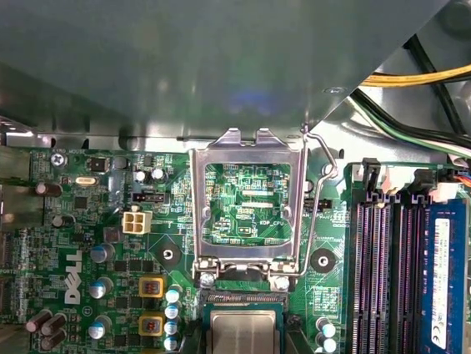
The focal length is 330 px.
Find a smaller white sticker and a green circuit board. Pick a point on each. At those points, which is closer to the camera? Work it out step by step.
Smaller white sticker: pixel (441, 262), depth ~ 13.8 cm
Green circuit board: pixel (37, 262), depth ~ 16.2 cm
Comparison: 13.8 < 16.2
Closer: smaller white sticker
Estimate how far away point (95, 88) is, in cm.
10.1
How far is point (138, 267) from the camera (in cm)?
16.0
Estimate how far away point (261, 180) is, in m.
0.160
